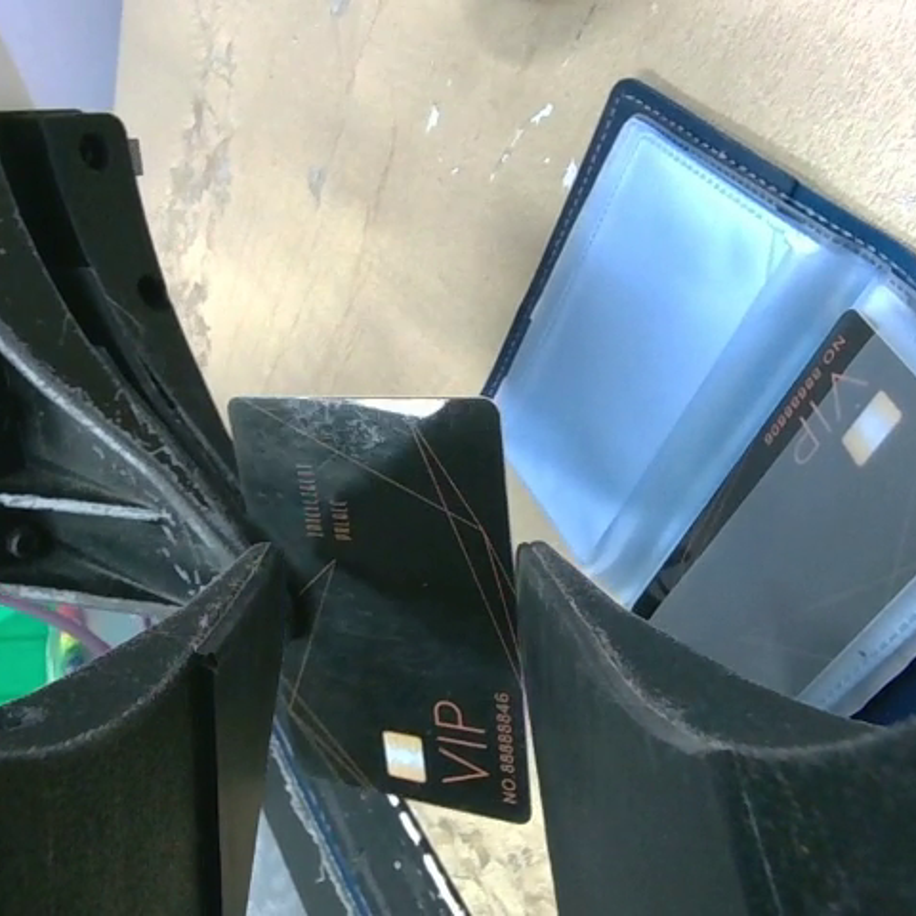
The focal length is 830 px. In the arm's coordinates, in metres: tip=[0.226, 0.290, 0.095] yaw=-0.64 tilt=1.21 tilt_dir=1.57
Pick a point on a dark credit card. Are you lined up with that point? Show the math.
Dark credit card: at (371, 476)
Going straight down, the gripper lands at: (397, 556)
Error right in the picture ≈ 0.003 m
Error up in the picture ≈ 0.015 m
Picture right, in the arm's axes = (cos(yaw), sin(yaw)) = (cos(-0.64), sin(-0.64)) = (0.802, -0.597)
Picture up, in the arm's axes = (-sin(yaw), cos(yaw)) = (0.597, 0.802)
Move = error right · picture right + error up · picture up = 0.003 · (0.802, -0.597) + 0.015 · (0.597, 0.802) = (0.011, 0.010) m
Target = tip + move = (0.226, 0.290) + (0.011, 0.010) = (0.237, 0.300) m
Distance to move = √(0.011² + 0.010²) = 0.015 m
Lined up (within 0.02 m)? 0.015 < 0.02, so yes
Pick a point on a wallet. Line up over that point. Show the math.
Wallet: at (708, 266)
Going straight down, the gripper lands at: (397, 556)
Error right in the picture ≈ 0.012 m
Error up in the picture ≈ 0.058 m
Picture right, in the arm's axes = (cos(yaw), sin(yaw)) = (cos(-0.64), sin(-0.64)) = (0.802, -0.597)
Picture up, in the arm's axes = (-sin(yaw), cos(yaw)) = (0.597, 0.802)
Move = error right · picture right + error up · picture up = 0.012 · (0.802, -0.597) + 0.058 · (0.597, 0.802) = (0.044, 0.039) m
Target = tip + move = (0.226, 0.290) + (0.044, 0.039) = (0.270, 0.329) m
Distance to move = √(0.044² + 0.039²) = 0.059 m
Lined up to begin with (within 0.02 m)? 0.059 ≥ 0.02, so no
